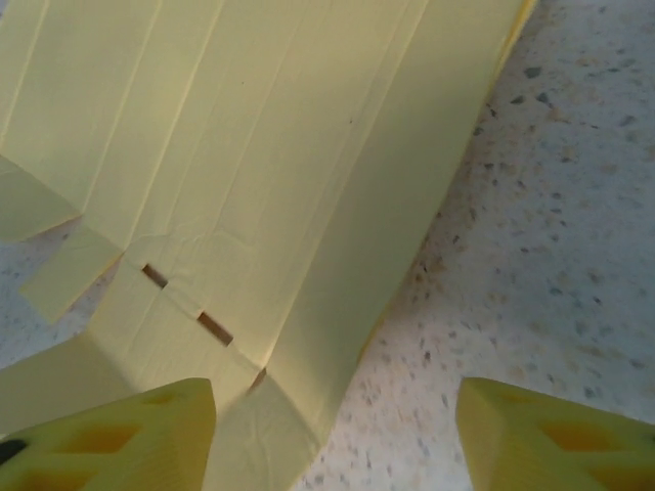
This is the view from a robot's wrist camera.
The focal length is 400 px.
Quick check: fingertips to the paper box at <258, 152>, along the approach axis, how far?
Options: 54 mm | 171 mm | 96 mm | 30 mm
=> 96 mm
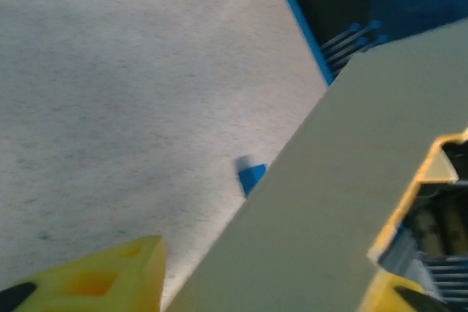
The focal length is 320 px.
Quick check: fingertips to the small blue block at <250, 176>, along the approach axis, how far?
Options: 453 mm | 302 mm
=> 302 mm
